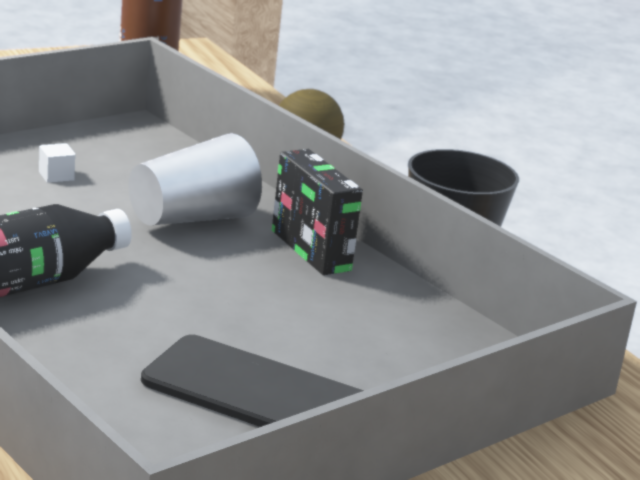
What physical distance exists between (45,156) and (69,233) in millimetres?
204

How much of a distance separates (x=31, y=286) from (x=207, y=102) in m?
0.348

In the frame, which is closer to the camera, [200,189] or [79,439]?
[79,439]

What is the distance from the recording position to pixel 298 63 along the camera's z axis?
138.29 inches

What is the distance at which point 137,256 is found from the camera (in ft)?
3.646

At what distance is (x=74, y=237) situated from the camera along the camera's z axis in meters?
1.030

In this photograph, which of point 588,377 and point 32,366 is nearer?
point 32,366

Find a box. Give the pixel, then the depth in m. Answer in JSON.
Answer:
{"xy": [316, 211], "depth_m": 1.112}

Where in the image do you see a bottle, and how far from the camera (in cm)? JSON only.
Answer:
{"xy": [55, 244], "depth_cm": 102.0}

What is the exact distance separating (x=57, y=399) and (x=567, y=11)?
11.905ft

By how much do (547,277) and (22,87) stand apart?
537 mm

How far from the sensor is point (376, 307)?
1.080 metres

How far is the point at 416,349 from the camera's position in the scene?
102.9cm

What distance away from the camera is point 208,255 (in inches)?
44.37

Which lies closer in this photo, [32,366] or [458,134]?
[32,366]

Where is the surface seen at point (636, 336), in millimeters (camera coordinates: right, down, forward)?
(537, 164, 2414)

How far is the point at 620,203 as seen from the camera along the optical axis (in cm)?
293.6

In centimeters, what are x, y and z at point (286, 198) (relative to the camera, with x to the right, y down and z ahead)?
(-2.7, -3.4, 115.1)

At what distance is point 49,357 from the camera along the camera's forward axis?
37.86 inches
